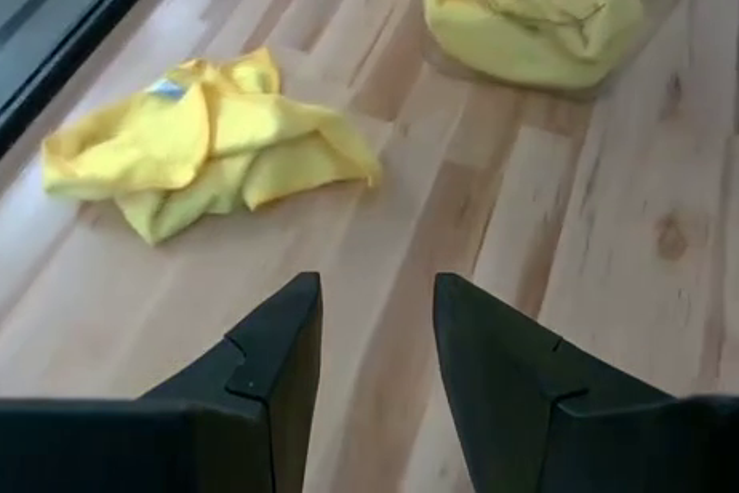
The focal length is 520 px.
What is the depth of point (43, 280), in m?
0.348
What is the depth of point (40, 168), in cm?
39.3
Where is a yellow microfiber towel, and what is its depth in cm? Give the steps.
Position in the image: (202, 148)
Edges: (46, 185), (330, 110)
Apparent span = √((330 − 46)² + (185 − 110)²) = 294 px
Physical span ≈ 20.1 cm
Depth = focal length × physical span / apparent span = 520 × 20.1 / 294 = 35.6 cm
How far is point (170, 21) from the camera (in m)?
0.464
